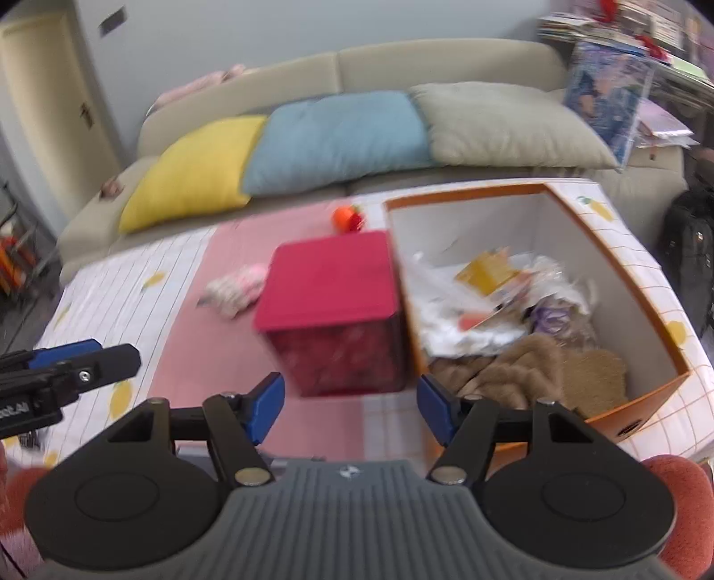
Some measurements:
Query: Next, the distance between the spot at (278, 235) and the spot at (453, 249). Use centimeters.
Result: 31.3 centimeters
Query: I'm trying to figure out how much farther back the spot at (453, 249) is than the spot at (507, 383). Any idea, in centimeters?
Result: 18.3 centimeters
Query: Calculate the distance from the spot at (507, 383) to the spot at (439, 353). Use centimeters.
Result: 6.1 centimeters
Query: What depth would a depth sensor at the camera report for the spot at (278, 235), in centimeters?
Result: 58.0 centimeters
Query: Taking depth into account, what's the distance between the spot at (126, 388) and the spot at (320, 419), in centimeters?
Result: 30.5 centimeters
